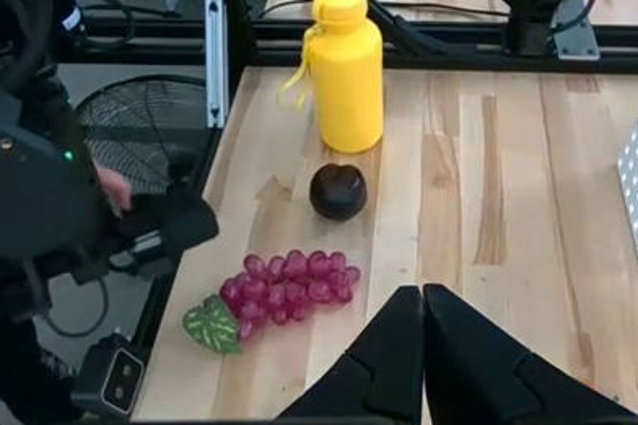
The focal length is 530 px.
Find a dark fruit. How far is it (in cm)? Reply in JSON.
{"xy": [337, 184], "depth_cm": 51.0}
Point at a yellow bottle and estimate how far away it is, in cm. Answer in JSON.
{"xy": [344, 38], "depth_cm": 48.4}
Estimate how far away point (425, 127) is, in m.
0.615
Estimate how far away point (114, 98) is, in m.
1.104
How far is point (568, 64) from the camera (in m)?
0.650
